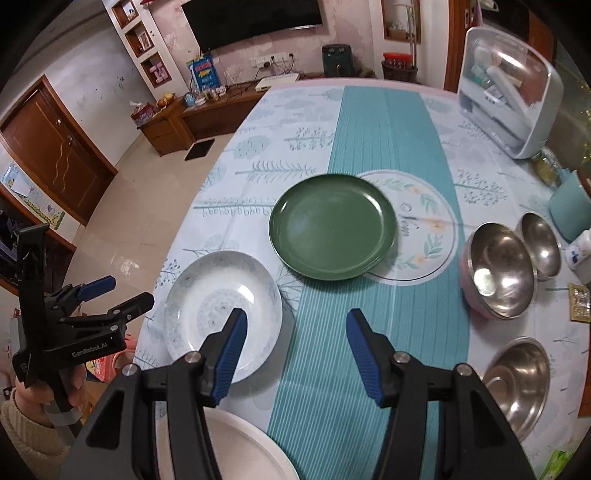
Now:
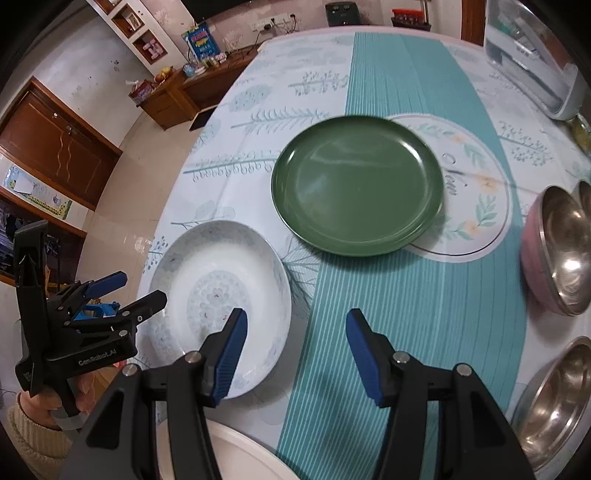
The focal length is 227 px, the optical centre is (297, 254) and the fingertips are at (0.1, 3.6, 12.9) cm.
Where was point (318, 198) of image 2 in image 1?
[304, 237]
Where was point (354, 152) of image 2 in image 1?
[332, 203]
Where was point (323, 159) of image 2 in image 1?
[309, 208]
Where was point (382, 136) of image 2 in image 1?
[353, 191]
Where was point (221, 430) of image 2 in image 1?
[221, 414]
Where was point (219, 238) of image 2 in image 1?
[228, 264]
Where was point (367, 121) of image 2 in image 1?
[343, 179]
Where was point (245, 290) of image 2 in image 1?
[247, 304]
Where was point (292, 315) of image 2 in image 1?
[282, 322]
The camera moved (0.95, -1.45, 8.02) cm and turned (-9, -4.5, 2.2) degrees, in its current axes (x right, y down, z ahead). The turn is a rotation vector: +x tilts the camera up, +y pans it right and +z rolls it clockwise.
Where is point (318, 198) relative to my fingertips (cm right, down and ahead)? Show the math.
In image 1: (304, 237)
Lens distortion: small
Without the rotation = (304, 237) rotated by (9, 4.5, -2.2) degrees = (321, 200)
Parallax in x = 321 - 318 = 3 px, too small to triangulate
Depth ≈ 22.2 cm
Right of the camera ≈ 2.2 cm
Down from the camera ≈ -5.7 cm
Offset = (right, down, depth) - fingertips = (2.2, -5.7, 22.2) - (0.1, 3.6, 12.9) = (2.1, -9.3, 9.3) cm
Would closing now pinch that exact spot? no
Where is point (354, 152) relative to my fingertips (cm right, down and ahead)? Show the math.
In image 1: (332, 203)
Lens distortion: too large to triangulate
Depth ≈ 22.6 cm
Right of the camera ≈ 6.4 cm
Down from the camera ≈ -11.3 cm
Offset = (right, down, depth) - fingertips = (6.4, -11.3, 22.6) - (0.1, 3.6, 12.9) = (6.3, -14.9, 9.7) cm
Would closing now pinch that exact spot? no
